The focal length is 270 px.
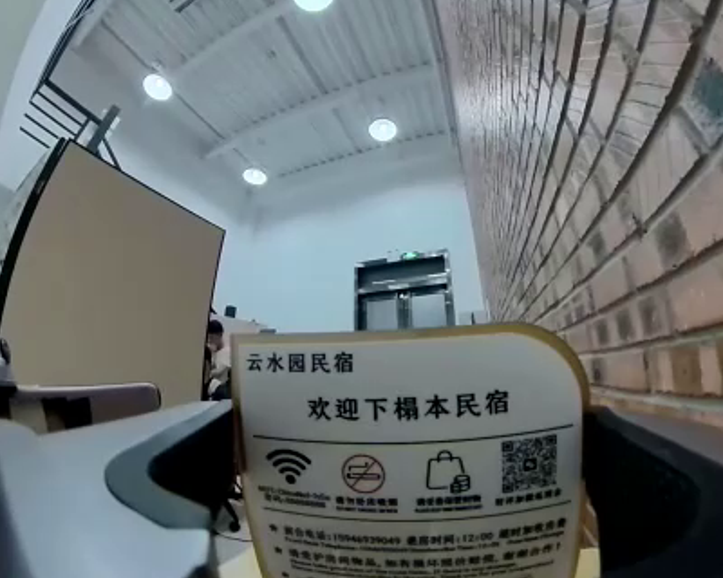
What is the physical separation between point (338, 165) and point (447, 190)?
280.8 cm

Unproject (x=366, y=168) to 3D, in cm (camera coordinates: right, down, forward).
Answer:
(5.0, -280.4, 604.7)

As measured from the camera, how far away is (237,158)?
19.880 ft

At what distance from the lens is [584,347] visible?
0.38 meters

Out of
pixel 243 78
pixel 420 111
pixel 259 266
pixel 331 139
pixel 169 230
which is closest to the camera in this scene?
pixel 169 230

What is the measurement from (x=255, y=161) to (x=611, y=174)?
24.142 feet

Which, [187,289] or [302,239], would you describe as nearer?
[187,289]

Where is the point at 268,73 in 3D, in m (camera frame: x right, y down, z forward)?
(-1.812, -3.803, 4.063)

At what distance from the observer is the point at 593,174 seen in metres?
0.27

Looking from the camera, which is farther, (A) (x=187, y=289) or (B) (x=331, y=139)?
(B) (x=331, y=139)

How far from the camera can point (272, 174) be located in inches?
266.89

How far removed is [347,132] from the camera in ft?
18.26

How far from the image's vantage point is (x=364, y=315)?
5290mm

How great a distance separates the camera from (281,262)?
6.31 metres

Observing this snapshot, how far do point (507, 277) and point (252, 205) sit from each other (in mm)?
7119

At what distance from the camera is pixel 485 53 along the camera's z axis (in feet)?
2.28

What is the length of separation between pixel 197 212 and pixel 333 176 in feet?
10.41

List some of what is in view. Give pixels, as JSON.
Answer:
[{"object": "white printed card", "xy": [409, 468]}]
